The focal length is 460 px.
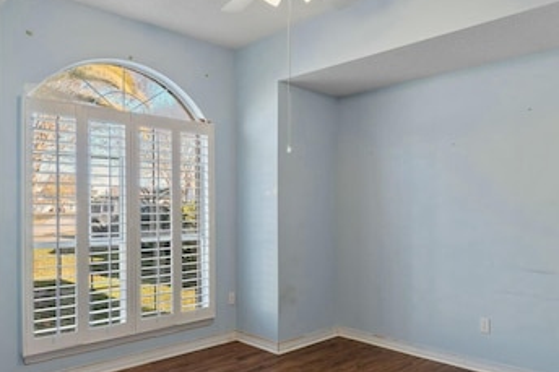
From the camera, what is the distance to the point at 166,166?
148 inches

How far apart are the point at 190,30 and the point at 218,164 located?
1146 mm

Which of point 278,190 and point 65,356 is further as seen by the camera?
point 278,190

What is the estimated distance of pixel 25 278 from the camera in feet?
9.80

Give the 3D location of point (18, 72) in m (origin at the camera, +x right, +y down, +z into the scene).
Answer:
(-1.72, -0.74, 3.06)

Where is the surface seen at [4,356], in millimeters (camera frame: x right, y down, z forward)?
(-1773, 1102, 2910)

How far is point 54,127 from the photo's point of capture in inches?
123

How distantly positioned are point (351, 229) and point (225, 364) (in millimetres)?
1689

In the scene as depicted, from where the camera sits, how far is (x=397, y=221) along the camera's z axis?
4.01 meters

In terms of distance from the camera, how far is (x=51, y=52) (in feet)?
10.5

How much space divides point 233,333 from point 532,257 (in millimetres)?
2530

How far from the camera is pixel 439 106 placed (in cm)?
377

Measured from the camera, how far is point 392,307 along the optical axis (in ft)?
13.1

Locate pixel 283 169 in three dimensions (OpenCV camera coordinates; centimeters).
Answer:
(3, -13, 397)

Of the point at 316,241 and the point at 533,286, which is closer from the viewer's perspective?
the point at 533,286

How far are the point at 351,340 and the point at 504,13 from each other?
290 cm

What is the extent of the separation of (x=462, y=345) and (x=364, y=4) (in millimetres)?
2646

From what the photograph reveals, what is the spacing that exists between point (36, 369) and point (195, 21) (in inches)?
109

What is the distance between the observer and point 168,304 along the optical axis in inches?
145

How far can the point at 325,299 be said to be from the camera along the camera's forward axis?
14.2 feet

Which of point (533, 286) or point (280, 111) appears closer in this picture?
point (533, 286)
